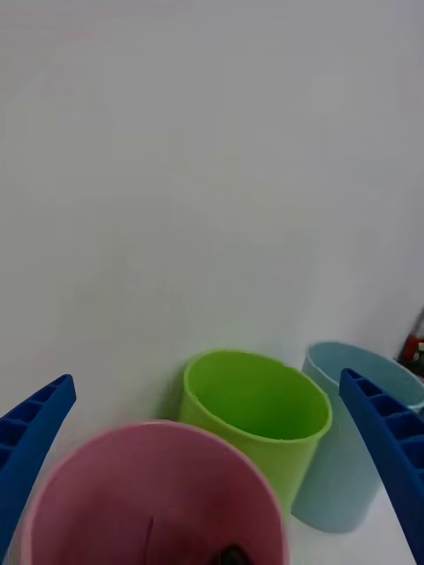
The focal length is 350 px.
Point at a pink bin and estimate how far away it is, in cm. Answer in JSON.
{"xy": [149, 493], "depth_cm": 30.4}
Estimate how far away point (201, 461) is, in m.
0.297
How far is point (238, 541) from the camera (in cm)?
27.2
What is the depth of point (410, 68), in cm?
50.5
